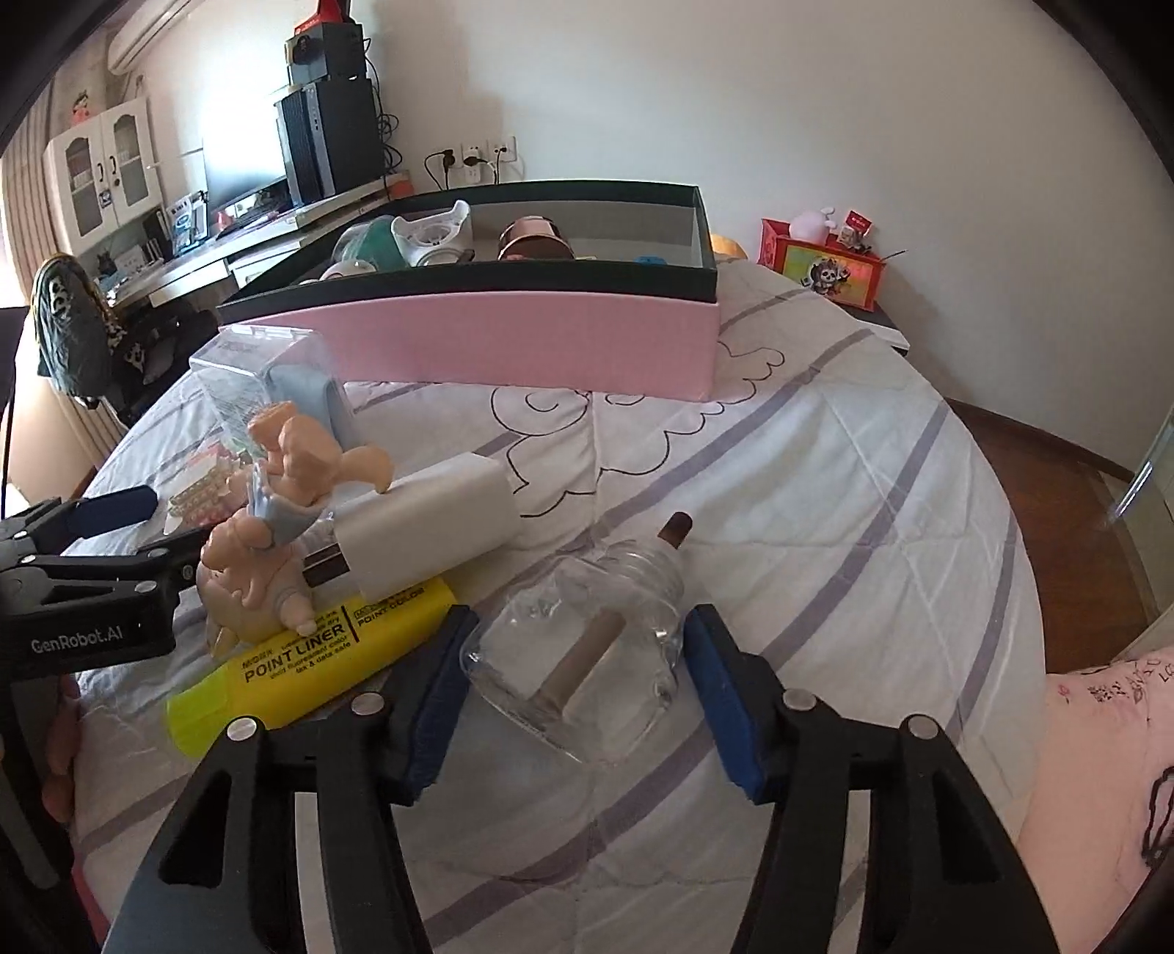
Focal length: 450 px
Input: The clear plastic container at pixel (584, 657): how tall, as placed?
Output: The clear plastic container at pixel (584, 657) stands 1.6 centimetres high.
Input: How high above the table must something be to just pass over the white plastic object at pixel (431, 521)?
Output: Measured up from the table, the highest point of the white plastic object at pixel (431, 521) is at 3.2 centimetres.
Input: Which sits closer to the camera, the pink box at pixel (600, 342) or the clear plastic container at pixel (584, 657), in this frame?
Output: Of the pink box at pixel (600, 342) and the clear plastic container at pixel (584, 657), nearest the camera position is the clear plastic container.
